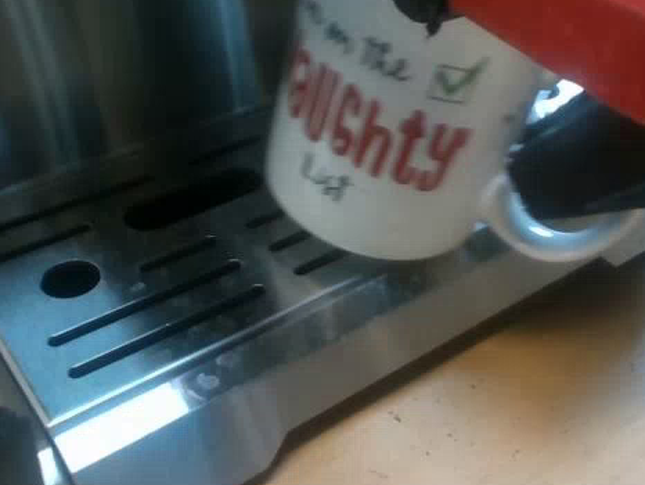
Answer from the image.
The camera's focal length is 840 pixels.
Given 50 cm, is the mug near (377, 143) nearer the camera than that?
=> Yep
What's the depth to the worktop near (501, 448)? (Unit: centimetres)
=> About 28.9 cm
For this image, determine the depth of the machine near (58, 32). (Unit: centimetres)
=> About 28.7 cm
If you measured straight from the worktop near (501, 448) to the mug near (377, 143) with a ruler, what would you get? (Unit: centimetres)
=> About 12.1 cm
Depth of the metal tray near (155, 309) from the viewer? (Unit: centimetres)
=> About 26.4 cm
What is the direct line distance between point (67, 298) and the metal tray near (155, 309)? (Unit: centimetres)
=> About 2.8 cm
